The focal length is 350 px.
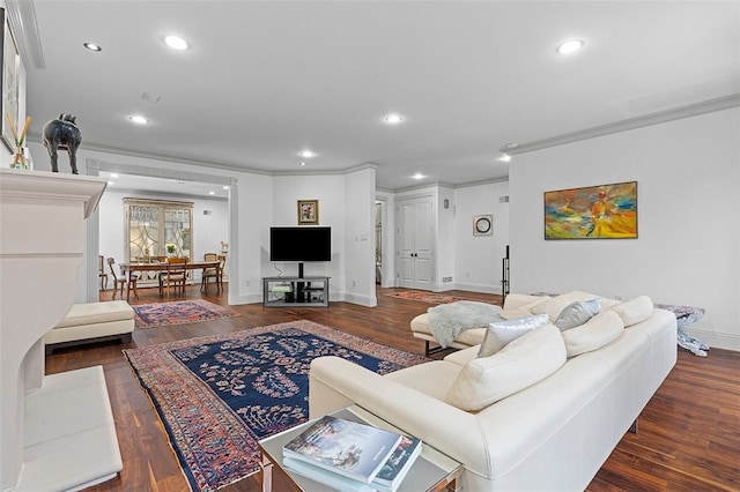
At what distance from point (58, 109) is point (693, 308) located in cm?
693

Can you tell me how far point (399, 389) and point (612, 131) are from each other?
458cm

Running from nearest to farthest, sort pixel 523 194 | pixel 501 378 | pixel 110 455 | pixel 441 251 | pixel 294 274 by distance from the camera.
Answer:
pixel 501 378, pixel 110 455, pixel 523 194, pixel 294 274, pixel 441 251

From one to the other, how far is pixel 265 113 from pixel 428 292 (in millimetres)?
5475

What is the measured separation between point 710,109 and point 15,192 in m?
5.47

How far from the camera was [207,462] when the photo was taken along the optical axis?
1.79 m

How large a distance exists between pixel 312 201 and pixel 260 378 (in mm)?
4573

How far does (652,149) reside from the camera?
4039mm

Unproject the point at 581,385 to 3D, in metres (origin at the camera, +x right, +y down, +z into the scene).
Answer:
(0.75, 0.49, 1.26)

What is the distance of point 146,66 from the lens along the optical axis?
9.58 ft

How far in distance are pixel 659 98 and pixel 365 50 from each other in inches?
121

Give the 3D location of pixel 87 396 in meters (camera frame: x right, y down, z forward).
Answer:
(-1.82, 0.97, 2.28)

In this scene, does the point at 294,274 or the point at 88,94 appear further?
the point at 294,274

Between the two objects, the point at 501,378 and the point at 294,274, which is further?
the point at 294,274

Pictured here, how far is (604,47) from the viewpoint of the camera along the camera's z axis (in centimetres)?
263

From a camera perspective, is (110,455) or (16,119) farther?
(16,119)

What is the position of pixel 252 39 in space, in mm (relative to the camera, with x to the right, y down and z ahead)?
(-842, -1481, 2545)

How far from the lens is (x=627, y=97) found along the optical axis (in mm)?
3520

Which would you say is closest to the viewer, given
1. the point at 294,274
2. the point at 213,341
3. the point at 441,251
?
the point at 213,341

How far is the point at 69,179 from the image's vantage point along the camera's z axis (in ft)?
4.45

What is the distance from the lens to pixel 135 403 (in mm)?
2473

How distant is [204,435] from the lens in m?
2.04

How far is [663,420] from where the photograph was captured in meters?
2.23
